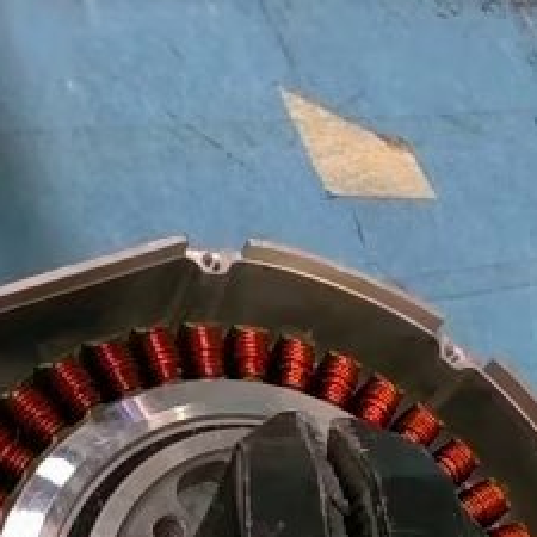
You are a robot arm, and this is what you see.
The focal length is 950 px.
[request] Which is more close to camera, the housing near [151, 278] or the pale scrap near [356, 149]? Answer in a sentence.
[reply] Looking at the housing near [151, 278] and the pale scrap near [356, 149], what sits nearer the lens is the housing.
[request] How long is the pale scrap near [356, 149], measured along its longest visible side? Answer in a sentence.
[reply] The length of the pale scrap near [356, 149] is about 1.1 in.
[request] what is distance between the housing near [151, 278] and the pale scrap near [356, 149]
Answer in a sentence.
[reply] The distance of the housing near [151, 278] from the pale scrap near [356, 149] is about 3.0 in.
